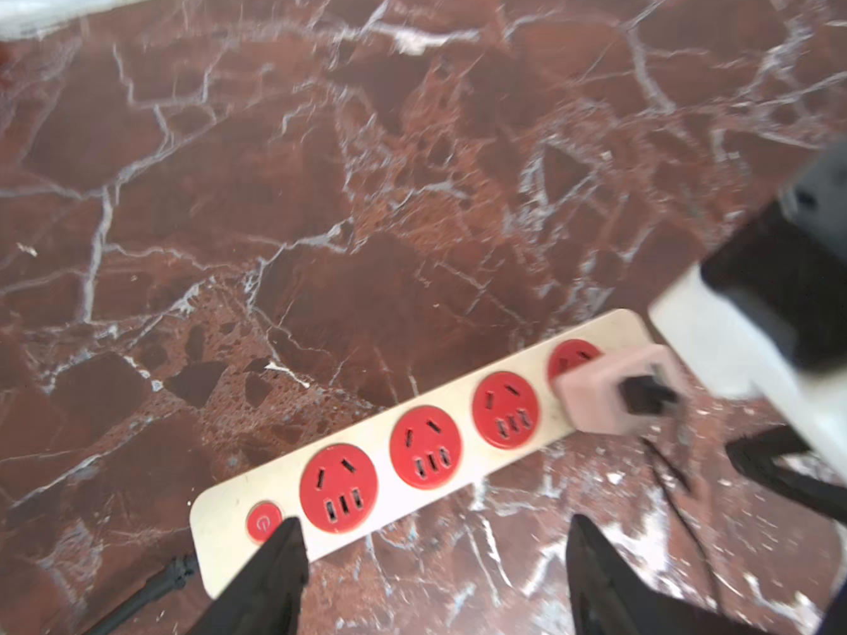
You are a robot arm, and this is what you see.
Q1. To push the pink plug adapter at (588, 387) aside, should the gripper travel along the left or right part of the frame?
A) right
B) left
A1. A

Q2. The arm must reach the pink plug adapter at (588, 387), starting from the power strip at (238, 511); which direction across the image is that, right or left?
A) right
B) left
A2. A

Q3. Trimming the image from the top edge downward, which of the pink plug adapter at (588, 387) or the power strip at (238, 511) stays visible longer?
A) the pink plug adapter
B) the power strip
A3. B

